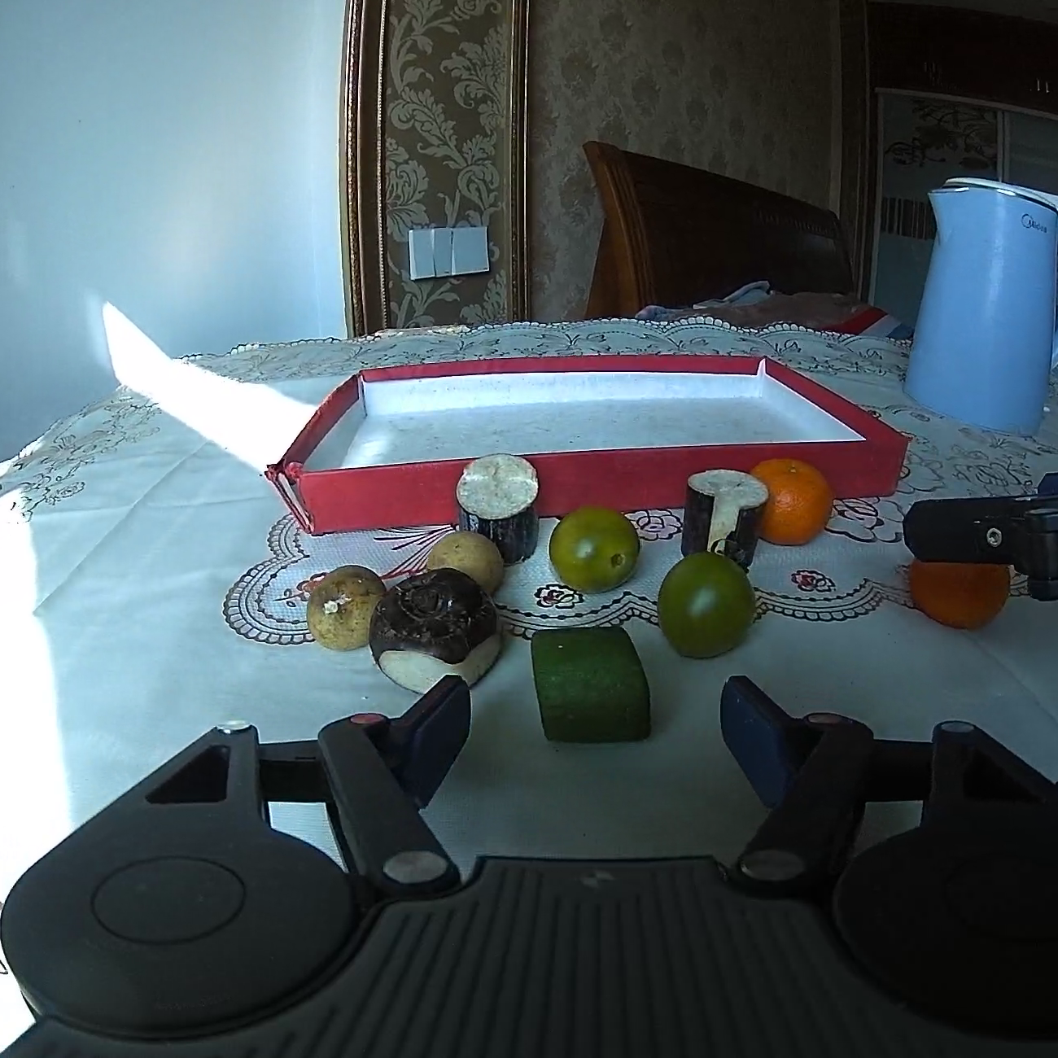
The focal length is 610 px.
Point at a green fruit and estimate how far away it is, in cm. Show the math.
Pixel: (704, 601)
Edges: (706, 552), (706, 657)
Size in the image = 657 − 552 = 105 px
True size ≈ 3.4 cm
Depth = focal length × true size / size in the image = 610 × 3.4 / 105 = 19.8 cm
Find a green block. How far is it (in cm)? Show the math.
Pixel: (591, 681)
Edges: (587, 628), (594, 742)
Size in the image = √((594 − 587)² + (742 − 628)²) = 114 px
True size ≈ 3.1 cm
Depth = focal length × true size / size in the image = 610 × 3.1 / 114 = 16.6 cm
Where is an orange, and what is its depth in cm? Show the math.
Pixel: (798, 509)
Edges: (789, 458), (799, 545)
Size in the image = √((799 − 789)² + (545 − 458)²) = 88 px
True size ≈ 3.9 cm
Depth = focal length × true size / size in the image = 610 × 3.9 / 88 = 27.0 cm
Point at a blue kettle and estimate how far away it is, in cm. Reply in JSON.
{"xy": [989, 347], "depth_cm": 43.7}
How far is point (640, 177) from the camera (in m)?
1.265
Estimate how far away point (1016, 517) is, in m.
0.138
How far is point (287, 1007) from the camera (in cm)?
3.6
